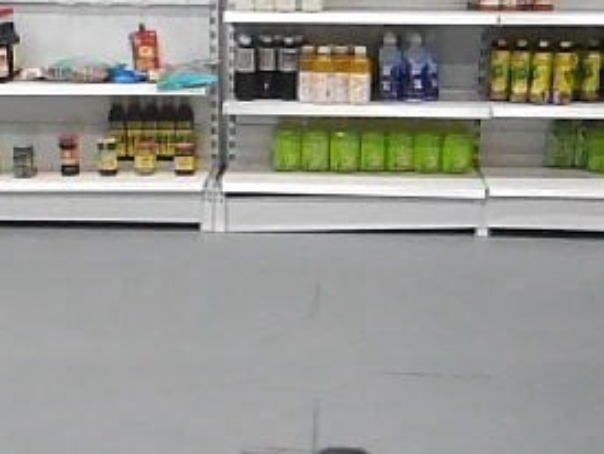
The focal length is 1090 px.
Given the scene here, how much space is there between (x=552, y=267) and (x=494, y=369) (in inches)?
33.09

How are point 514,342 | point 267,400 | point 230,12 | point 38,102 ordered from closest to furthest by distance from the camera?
1. point 267,400
2. point 514,342
3. point 230,12
4. point 38,102

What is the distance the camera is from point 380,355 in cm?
264.3

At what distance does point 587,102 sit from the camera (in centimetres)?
367.2

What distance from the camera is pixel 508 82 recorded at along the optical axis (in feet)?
12.062

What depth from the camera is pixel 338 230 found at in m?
3.655

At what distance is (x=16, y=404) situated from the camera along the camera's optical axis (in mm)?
2363

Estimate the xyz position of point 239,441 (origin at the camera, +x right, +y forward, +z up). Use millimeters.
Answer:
(-130, 2204, -438)

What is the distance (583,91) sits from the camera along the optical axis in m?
3.669

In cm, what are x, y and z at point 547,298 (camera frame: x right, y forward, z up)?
(68.4, 305.4, -20.2)

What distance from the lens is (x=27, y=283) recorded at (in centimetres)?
313.4

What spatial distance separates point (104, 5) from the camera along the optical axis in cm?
382.3

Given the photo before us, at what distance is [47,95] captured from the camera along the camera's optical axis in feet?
12.752

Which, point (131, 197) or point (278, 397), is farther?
point (131, 197)

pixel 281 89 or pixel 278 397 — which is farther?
pixel 281 89

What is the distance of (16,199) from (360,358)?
5.079 ft

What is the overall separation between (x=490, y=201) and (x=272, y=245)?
73.8cm

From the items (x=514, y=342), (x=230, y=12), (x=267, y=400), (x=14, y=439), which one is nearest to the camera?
(x=14, y=439)

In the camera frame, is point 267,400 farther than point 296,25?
No

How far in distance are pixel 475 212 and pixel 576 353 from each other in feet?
3.321

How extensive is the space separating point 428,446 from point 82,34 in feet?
7.410

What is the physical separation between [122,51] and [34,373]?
1664 mm

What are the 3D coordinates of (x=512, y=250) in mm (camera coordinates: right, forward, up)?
(670, 3498, -75)
